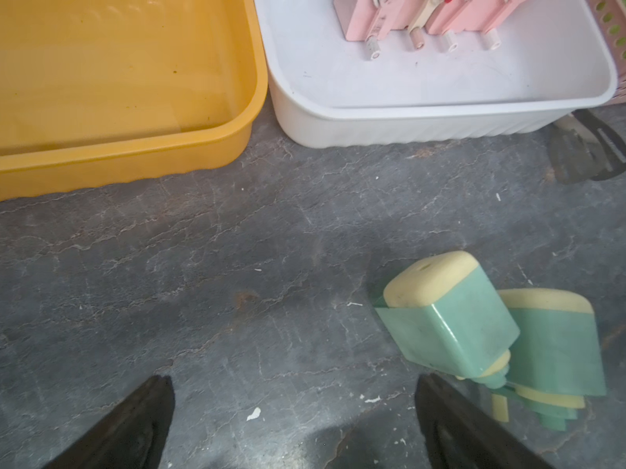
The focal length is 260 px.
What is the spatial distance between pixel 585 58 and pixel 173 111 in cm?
42.8

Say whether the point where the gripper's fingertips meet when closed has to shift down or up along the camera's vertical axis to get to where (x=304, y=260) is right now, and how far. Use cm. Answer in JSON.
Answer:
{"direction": "up", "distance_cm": 2.9}

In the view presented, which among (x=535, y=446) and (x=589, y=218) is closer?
(x=535, y=446)

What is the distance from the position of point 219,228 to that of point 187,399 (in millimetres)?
127

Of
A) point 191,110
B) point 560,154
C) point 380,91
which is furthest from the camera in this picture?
point 560,154

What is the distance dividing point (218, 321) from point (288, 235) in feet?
0.30

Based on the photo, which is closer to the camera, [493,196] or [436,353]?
[436,353]

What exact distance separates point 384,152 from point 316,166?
79mm

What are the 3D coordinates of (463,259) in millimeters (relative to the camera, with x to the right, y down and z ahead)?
(102, 16, 188)

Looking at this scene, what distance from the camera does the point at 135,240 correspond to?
206 mm

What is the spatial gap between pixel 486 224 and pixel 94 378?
381mm

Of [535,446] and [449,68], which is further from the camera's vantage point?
[449,68]

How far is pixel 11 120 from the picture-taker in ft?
0.65

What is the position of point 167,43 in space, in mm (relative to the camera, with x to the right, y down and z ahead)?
(-144, -176, 248)

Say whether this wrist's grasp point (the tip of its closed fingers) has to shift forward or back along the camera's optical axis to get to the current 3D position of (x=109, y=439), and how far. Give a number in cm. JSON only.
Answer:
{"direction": "back", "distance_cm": 3.2}

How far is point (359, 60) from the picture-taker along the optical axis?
11.91 inches

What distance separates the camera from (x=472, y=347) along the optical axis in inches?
6.80

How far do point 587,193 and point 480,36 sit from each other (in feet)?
0.74

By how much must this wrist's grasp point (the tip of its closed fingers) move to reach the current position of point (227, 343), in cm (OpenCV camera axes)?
(-6.2, 3.1, 11.2)

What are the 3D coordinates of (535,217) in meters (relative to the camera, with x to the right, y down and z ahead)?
(0.249, -0.018, 0.317)

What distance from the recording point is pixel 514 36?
0.36 m

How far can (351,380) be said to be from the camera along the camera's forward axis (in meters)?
0.22

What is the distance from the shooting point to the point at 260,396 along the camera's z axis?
203mm

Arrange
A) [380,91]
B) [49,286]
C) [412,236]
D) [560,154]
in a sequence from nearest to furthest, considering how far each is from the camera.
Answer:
[49,286], [412,236], [380,91], [560,154]

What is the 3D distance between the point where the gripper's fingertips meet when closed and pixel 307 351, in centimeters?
13.2

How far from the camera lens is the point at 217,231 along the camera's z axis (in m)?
0.23

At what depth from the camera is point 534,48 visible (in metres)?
0.34
